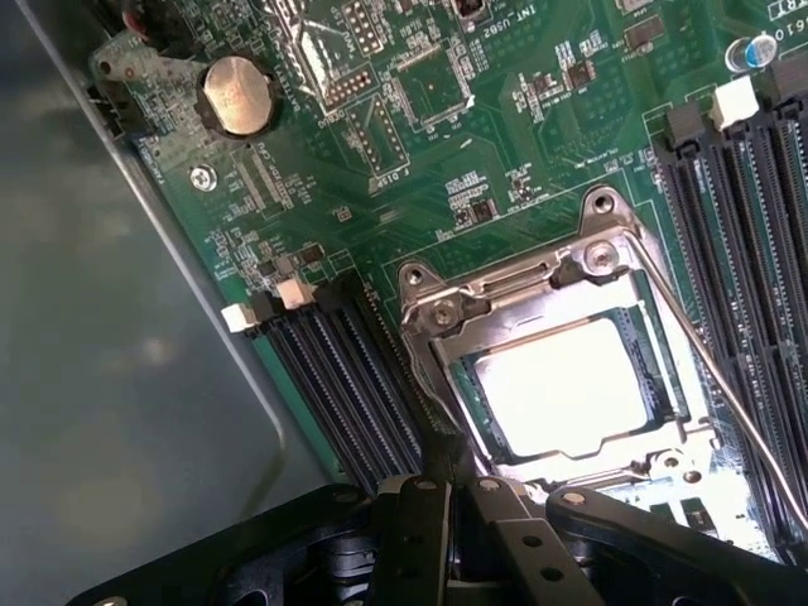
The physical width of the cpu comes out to 4.3 cm.
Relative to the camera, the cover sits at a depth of 14.2 cm.
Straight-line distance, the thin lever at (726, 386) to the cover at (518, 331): 6.1 cm.
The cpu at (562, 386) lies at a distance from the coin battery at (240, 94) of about 12.2 cm.
